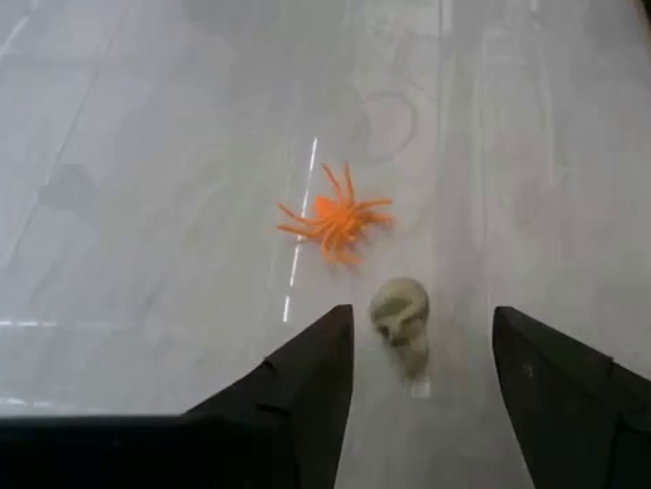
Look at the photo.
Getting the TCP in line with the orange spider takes 2.3 cm left and 1.9 cm up.
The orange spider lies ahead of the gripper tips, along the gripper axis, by 3.4 cm.
